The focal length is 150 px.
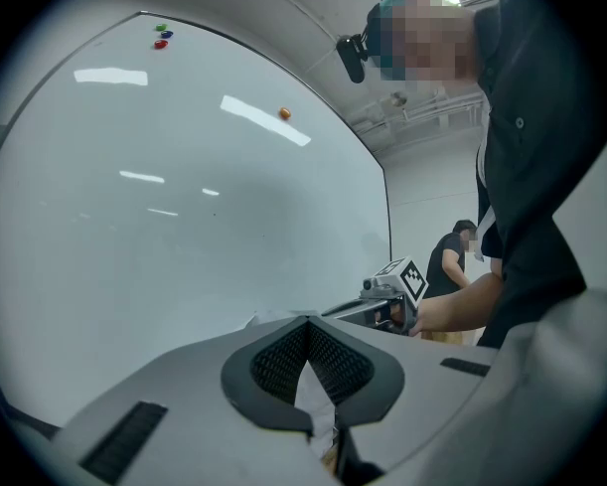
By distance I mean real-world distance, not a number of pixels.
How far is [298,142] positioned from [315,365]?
38.6cm

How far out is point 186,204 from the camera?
165mm

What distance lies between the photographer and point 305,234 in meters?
0.30

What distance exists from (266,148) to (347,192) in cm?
27.4

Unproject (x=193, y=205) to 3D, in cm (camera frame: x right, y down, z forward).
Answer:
(-14.6, -5.0, 17.1)

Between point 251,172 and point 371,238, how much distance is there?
45.9 cm

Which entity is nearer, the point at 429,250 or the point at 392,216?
the point at 429,250

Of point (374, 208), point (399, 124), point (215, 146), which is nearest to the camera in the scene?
point (215, 146)

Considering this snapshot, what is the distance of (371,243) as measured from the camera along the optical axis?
0.52m

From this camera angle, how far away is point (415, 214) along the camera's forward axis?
175.5 cm

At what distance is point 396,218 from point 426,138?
1361 millimetres

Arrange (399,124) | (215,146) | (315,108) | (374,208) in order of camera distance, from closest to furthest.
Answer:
(215,146) → (315,108) → (374,208) → (399,124)

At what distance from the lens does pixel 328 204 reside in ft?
1.19

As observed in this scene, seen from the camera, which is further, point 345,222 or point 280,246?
point 345,222

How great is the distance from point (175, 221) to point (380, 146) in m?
2.77

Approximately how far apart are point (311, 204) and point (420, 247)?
2.02 meters

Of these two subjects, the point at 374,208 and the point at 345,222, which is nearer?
the point at 345,222

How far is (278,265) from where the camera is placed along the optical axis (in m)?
0.25

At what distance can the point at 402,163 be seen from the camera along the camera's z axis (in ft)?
6.30

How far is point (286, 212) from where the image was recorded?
273mm

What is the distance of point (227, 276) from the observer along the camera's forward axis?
0.640 feet

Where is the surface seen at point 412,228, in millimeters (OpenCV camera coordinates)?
(1475, -199, 1759)

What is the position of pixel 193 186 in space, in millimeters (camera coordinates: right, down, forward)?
(-150, -77, 171)
